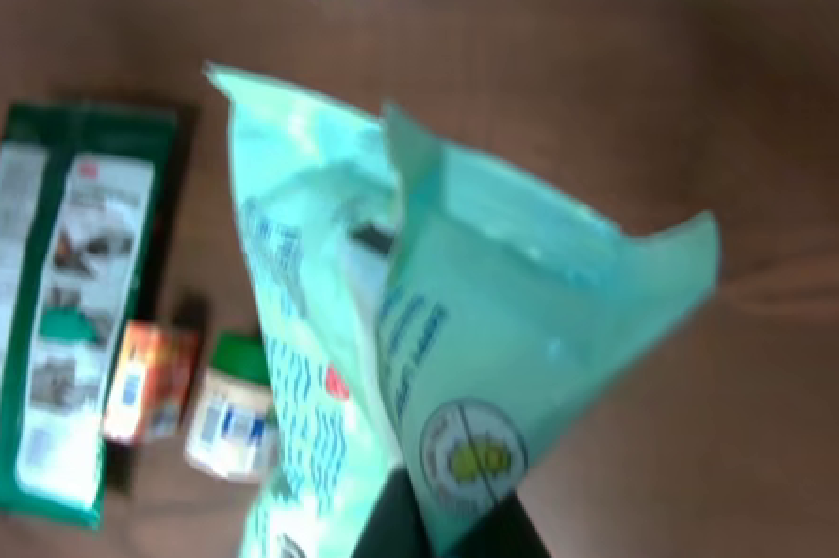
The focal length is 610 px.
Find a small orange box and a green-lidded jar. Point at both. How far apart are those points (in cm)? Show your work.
Small orange box: pixel (157, 357), depth ≈ 40.4 cm
Green-lidded jar: pixel (232, 443), depth ≈ 36.9 cm
Gap across the image ≈ 7.8 cm
Depth gap = 40.4 - 36.9 = 3.5 cm
Straight-line distance = √(gap across the image² + depth gap²) = √(7.8² + 3.5²) = 8.5 cm
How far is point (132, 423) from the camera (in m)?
0.40
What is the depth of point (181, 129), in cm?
47.3
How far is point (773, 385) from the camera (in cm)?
37.6
